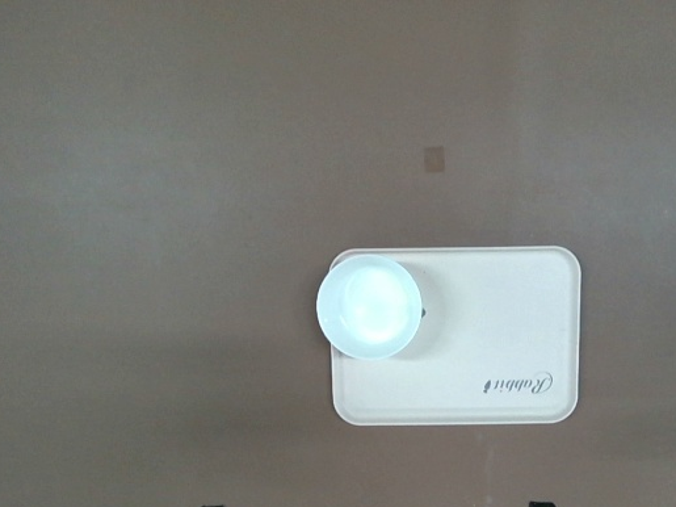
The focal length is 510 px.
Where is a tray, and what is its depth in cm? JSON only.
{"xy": [500, 342], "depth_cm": 63.2}
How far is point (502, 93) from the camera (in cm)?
59.7
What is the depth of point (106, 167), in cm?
61.5
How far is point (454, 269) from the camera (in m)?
0.62
